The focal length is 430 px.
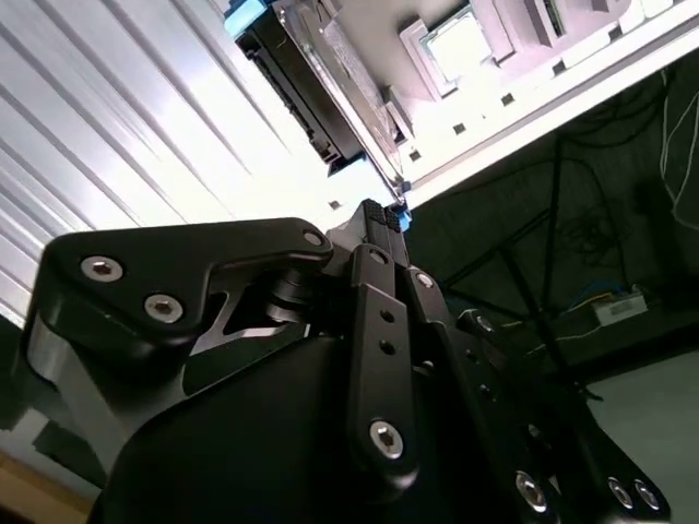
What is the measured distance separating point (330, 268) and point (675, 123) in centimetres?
139.9

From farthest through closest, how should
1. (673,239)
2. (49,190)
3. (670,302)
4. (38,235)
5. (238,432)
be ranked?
(670,302) → (673,239) → (38,235) → (49,190) → (238,432)

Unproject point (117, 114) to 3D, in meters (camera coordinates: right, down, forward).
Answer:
(-0.184, -0.116, 0.341)

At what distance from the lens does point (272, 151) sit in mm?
354

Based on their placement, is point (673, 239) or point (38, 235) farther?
point (673, 239)

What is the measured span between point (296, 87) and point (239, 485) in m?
0.156

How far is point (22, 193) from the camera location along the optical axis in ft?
1.257

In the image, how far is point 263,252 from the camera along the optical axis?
10.0 centimetres

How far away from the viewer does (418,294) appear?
120 millimetres

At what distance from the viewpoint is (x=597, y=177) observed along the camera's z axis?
4.020 ft

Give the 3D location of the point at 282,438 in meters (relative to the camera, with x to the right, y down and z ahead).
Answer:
(-0.010, 0.027, 0.066)

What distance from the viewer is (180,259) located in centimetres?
8.4

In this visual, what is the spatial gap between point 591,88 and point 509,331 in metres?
1.354

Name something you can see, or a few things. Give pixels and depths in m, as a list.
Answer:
- disk (311, 93): 0.177 m

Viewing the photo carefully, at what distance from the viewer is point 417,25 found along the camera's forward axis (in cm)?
28.3

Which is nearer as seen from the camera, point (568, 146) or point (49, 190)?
point (49, 190)

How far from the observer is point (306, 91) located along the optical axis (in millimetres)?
177

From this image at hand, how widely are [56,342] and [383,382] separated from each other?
5.6 cm
